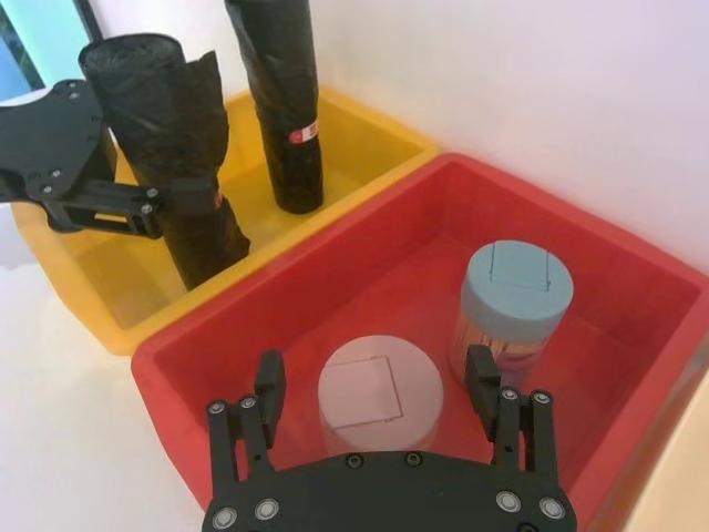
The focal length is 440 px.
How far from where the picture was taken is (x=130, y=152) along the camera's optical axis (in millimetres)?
210

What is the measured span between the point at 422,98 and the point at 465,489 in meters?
0.280

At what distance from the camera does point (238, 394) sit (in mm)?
254

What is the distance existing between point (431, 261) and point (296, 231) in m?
0.111

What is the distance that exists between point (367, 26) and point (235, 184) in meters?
0.167

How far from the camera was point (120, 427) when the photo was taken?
0.243m

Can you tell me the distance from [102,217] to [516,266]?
195 millimetres

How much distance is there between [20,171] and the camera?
0.188 meters

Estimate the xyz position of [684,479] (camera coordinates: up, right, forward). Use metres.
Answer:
(-0.104, 0.159, 0.210)

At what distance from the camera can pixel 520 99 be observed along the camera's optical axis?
267 mm

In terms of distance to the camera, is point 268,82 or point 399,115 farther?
point 399,115

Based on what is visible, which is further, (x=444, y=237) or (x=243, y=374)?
(x=444, y=237)

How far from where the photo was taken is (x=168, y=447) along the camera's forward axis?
0.167 m

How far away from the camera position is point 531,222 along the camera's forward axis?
0.268m

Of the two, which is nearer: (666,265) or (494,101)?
(666,265)

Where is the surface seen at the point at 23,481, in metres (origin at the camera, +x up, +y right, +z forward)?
(-0.114, -0.177, 0.229)

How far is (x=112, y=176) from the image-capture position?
0.701ft

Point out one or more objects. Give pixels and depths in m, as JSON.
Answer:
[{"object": "pink-lidded jar", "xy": [379, 396], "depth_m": 0.165}]
